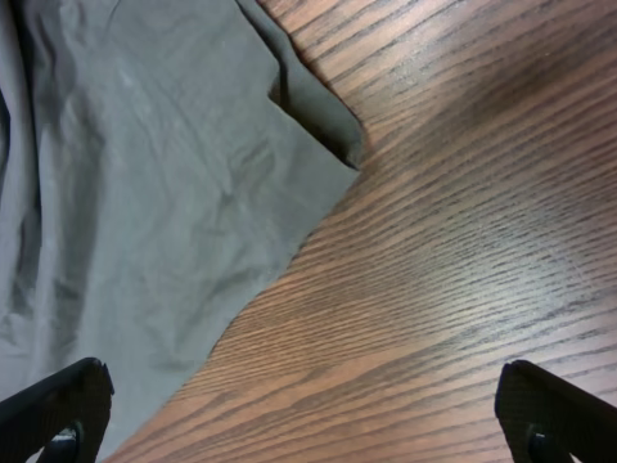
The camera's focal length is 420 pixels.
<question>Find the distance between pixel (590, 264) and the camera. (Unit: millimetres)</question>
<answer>154mm.</answer>
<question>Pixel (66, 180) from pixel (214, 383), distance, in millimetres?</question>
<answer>149mm.</answer>
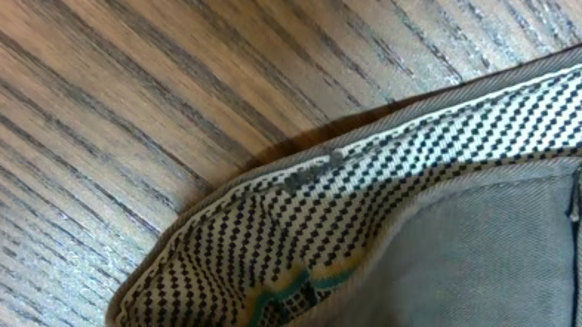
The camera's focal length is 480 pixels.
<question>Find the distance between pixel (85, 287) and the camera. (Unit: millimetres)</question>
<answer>93mm.</answer>
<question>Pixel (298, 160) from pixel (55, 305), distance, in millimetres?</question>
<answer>56mm.</answer>
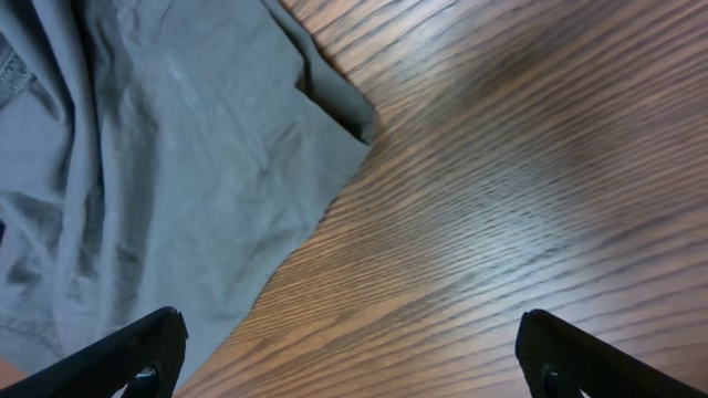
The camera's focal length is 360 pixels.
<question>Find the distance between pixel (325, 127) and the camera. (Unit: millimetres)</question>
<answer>179mm.</answer>
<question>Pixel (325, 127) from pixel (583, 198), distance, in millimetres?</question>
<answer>122mm.</answer>
